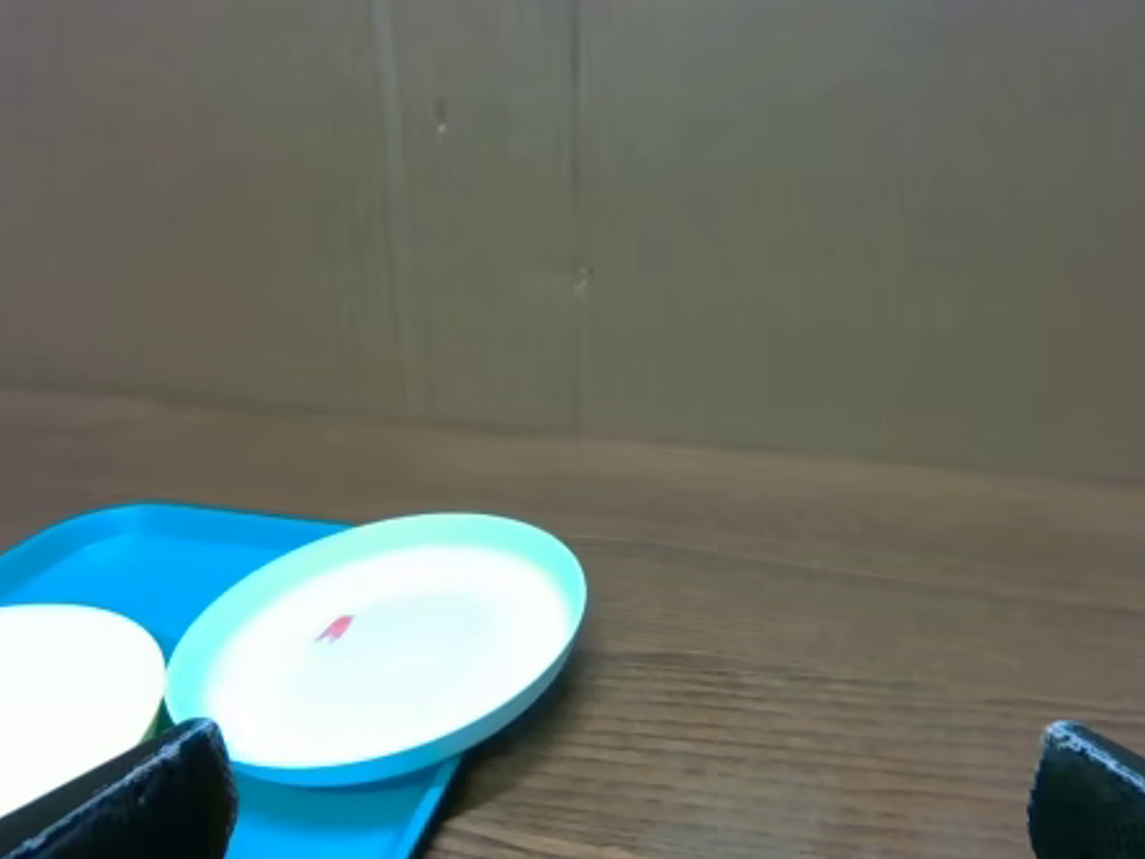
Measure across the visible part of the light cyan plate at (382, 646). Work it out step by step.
Real size ~ 17.9 cm
Edges: (174, 719), (581, 584)
Size in pixels = sqrt((581 - 174)**2 + (719 - 584)**2) = 429 px
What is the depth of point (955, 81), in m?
0.51
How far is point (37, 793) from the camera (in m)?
0.32
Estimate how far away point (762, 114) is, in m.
0.54
